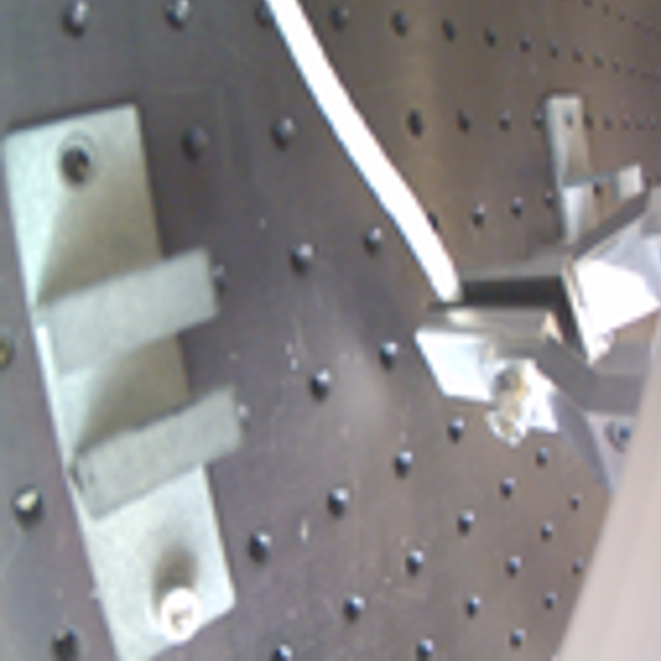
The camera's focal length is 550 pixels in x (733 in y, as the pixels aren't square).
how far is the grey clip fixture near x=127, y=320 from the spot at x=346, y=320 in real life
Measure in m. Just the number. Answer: 0.071
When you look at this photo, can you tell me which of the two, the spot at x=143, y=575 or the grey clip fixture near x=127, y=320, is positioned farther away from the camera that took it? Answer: spot at x=143, y=575
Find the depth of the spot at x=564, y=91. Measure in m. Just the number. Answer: 0.228
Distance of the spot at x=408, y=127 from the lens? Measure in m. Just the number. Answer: 0.166
